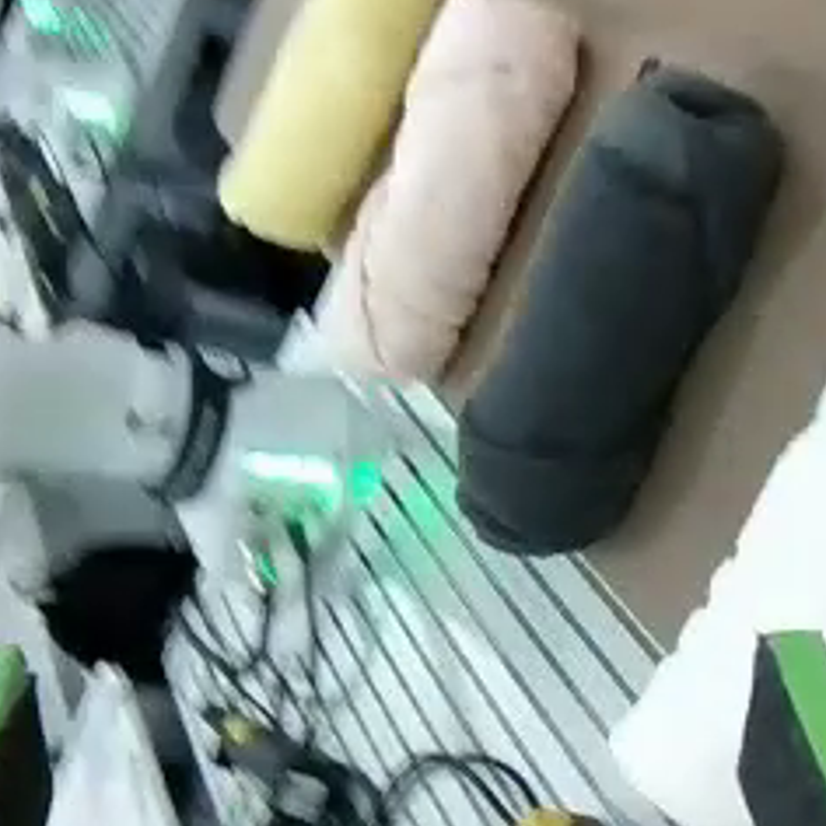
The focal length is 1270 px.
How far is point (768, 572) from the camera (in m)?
0.364
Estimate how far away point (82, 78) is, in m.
2.031
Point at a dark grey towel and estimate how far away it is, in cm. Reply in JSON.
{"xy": [677, 173], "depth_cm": 46.8}
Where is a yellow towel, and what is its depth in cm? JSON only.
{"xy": [302, 159], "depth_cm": 80.0}
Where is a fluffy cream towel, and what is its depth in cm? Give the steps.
Location: (498, 71)
Endpoints: (389, 161), (511, 215)
Span in pixels = √((511 − 389)² + (215 − 161)²) = 133 px
Real span ≈ 7.0 cm
Depth = focal length × real span ÷ span in pixels = 1270 × 7.0 ÷ 133 = 66.8 cm
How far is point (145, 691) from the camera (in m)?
1.304
